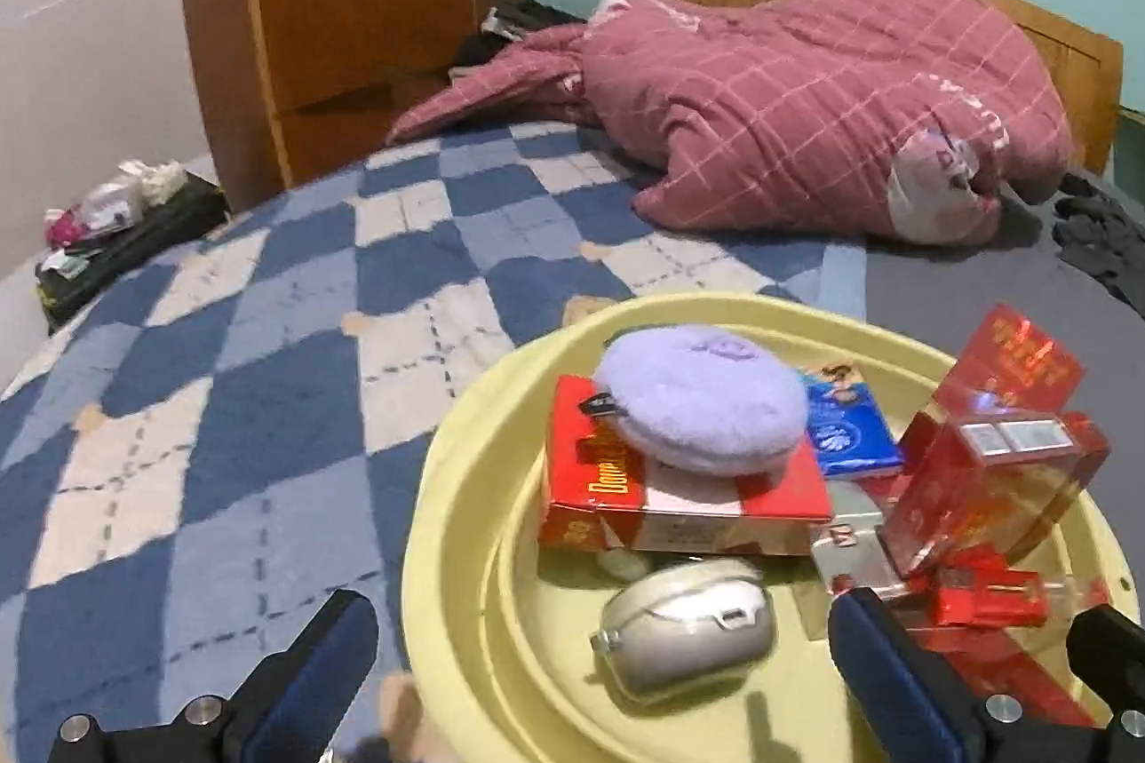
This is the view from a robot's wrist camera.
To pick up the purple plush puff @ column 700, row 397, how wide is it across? Approximately 0.081 m.
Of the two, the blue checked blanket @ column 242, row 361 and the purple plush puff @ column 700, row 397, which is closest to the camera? The purple plush puff.
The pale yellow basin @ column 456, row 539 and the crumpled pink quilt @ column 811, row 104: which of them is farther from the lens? The crumpled pink quilt.
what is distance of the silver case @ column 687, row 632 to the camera Approximately 0.169 m.
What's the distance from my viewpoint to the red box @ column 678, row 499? Approximately 0.203 m.
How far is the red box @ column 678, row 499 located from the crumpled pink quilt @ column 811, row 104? Approximately 0.415 m.
